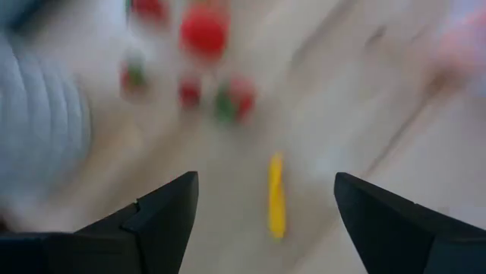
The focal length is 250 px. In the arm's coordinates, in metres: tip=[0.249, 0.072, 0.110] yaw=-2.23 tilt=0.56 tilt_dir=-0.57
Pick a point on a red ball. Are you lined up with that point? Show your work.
Red ball: at (205, 22)
Going straight down, the gripper lands at: (264, 186)
Error right in the picture: about -0.047 m
Error up in the picture: about 0.133 m
Picture right, in the arm's axes = (cos(yaw), sin(yaw)) = (cos(-2.23), sin(-2.23)) = (-0.612, -0.790)
Picture up, in the arm's axes = (-sin(yaw), cos(yaw)) = (0.790, -0.612)
Move = error right * picture right + error up * picture up = -0.047 * (-0.612, -0.790) + 0.133 * (0.790, -0.612) = (0.134, -0.044) m
New position = tip + move = (0.249, 0.072) + (0.134, -0.044) = (0.383, 0.028) m
Distance to move = sqrt(0.134^2 + (-0.044)^2) = 0.141 m
Lined up (within 0.02 m)? 0.141 >= 0.02, so no
